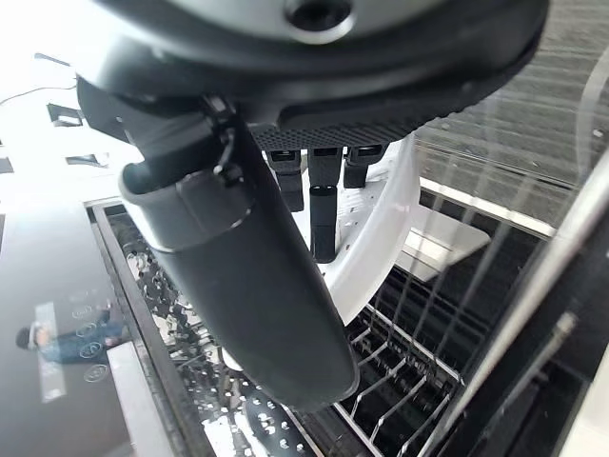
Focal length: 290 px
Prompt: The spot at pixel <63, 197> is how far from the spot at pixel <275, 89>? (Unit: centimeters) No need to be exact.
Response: roughly 54 cm

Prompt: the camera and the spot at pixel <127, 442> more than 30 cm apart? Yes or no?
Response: No

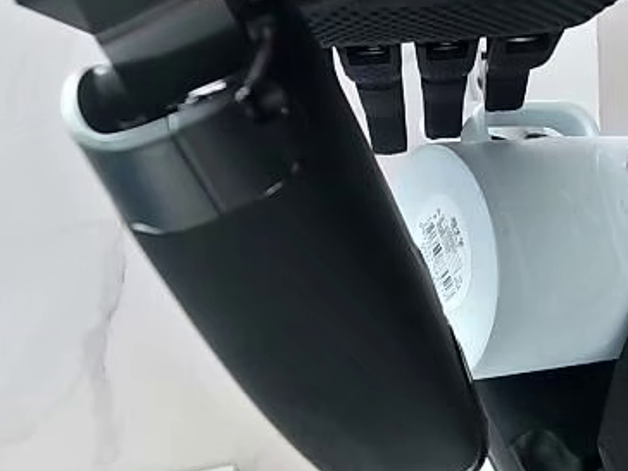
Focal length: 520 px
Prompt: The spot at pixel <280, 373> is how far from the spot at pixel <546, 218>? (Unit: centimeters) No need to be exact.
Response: roughly 10 cm

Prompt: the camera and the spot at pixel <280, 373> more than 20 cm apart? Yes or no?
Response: No

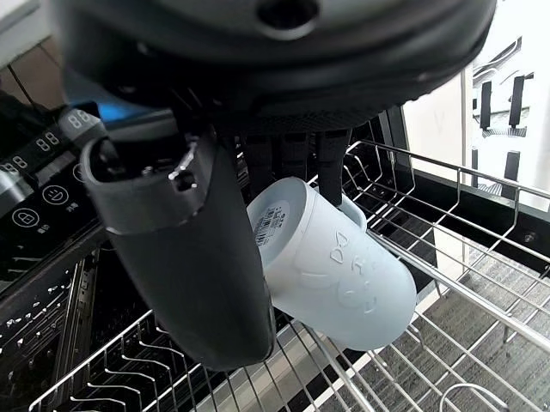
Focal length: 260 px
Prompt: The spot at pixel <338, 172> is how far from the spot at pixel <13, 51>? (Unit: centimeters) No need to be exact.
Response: roughly 17 cm

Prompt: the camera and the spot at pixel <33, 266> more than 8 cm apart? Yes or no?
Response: Yes

